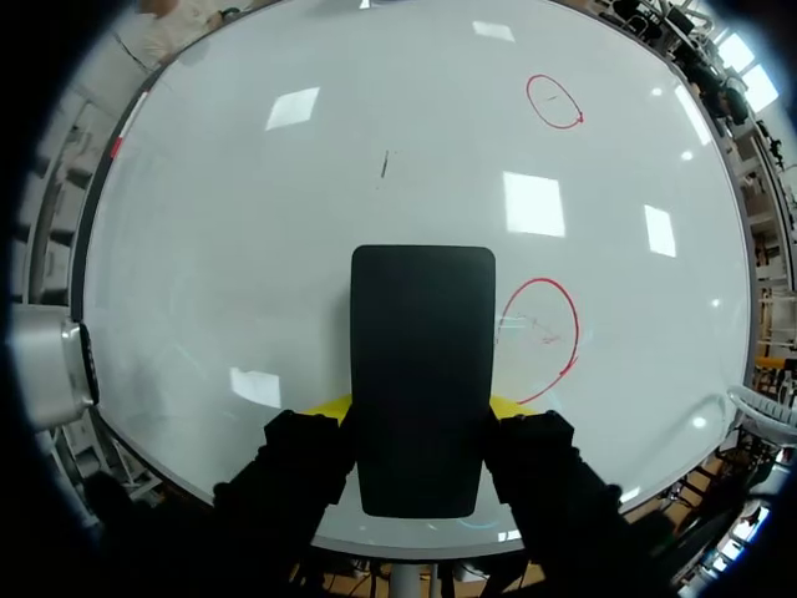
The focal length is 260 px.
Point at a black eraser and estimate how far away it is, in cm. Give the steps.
Pixel: (422, 375)
Endpoints: (351, 380), (491, 384)
Size in the image = √((491 − 351)² + (384 − 380)²) = 140 px
Physical size ≈ 4.7 cm
Depth = focal length × physical size ÷ size in the image = 260 × 4.7 ÷ 140 = 8.7 cm
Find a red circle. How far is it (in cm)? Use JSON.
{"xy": [542, 327], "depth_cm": 11.8}
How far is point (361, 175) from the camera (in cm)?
12.2
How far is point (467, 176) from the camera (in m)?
0.121
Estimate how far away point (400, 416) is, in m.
0.083
